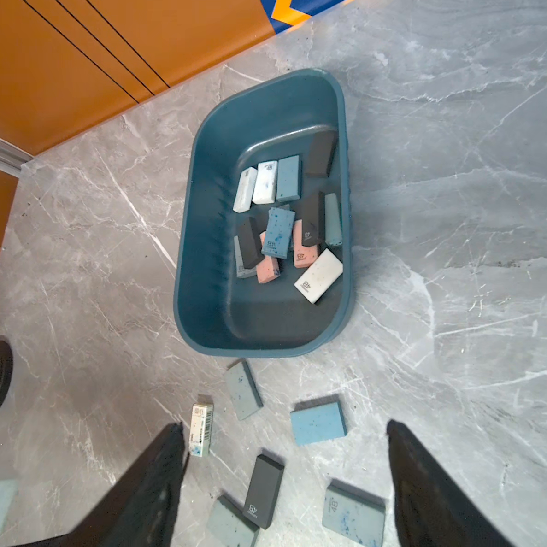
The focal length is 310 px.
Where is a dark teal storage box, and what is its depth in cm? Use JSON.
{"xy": [238, 317], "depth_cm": 32.3}
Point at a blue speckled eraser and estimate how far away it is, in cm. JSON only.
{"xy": [317, 423], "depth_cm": 25.9}
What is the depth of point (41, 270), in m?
0.51
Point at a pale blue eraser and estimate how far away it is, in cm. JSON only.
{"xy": [290, 165], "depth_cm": 33.2}
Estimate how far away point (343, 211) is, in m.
0.23
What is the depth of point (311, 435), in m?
0.26
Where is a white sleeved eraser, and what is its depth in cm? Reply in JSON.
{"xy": [327, 267], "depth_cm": 28.1}
